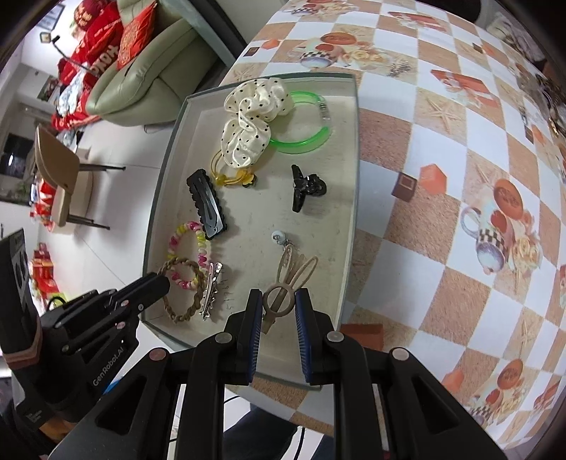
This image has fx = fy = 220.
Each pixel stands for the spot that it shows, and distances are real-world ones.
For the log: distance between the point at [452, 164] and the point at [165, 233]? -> approximately 32.5 cm
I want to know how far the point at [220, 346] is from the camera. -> approximately 7.0 cm
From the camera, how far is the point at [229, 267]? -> approximately 21.2 cm
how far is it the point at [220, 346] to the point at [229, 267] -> approximately 14.5 cm
